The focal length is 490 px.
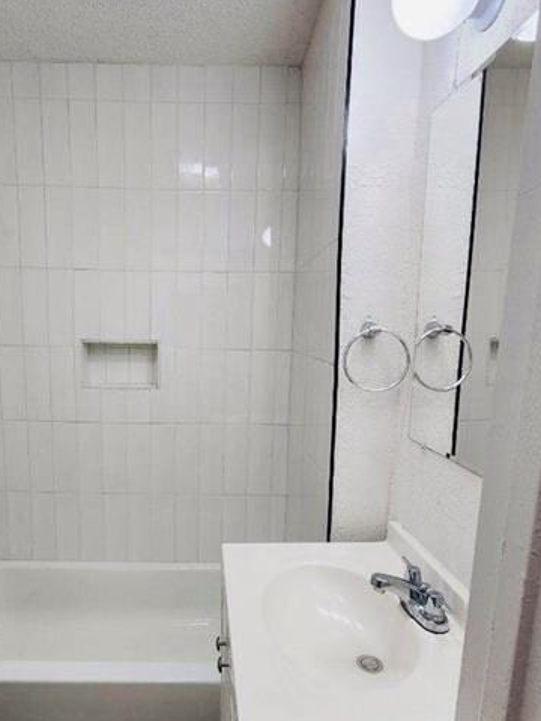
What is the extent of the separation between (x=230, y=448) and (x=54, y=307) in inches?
38.4

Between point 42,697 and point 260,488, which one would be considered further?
point 260,488

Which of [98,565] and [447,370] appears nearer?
[447,370]

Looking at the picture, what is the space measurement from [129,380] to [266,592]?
50.9 inches

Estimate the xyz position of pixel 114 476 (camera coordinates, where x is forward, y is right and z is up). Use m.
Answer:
(2.07, -0.71, -0.53)

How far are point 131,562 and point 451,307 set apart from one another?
1751mm

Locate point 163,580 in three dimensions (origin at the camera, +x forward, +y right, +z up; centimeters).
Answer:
(208, -50, -102)

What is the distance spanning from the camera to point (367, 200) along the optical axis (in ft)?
4.48

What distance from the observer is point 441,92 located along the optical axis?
1271 millimetres

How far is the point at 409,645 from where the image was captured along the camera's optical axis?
38.3 inches

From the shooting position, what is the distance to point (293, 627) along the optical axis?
1.06 m

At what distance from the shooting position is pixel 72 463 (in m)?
2.04

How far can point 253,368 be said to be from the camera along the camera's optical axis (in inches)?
84.0

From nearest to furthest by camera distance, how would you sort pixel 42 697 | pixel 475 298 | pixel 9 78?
pixel 475 298 < pixel 42 697 < pixel 9 78

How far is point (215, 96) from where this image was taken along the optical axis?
2064mm

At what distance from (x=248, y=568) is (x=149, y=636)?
1.20 m

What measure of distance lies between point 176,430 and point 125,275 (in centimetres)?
70

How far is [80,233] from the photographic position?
2.01 metres

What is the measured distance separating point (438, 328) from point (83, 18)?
61.6 inches

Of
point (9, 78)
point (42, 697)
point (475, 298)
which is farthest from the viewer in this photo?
point (9, 78)

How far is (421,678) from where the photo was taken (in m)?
0.83

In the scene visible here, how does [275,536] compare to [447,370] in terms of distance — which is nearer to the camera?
[447,370]

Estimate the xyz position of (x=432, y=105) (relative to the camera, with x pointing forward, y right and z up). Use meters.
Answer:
(1.31, 0.37, 0.60)
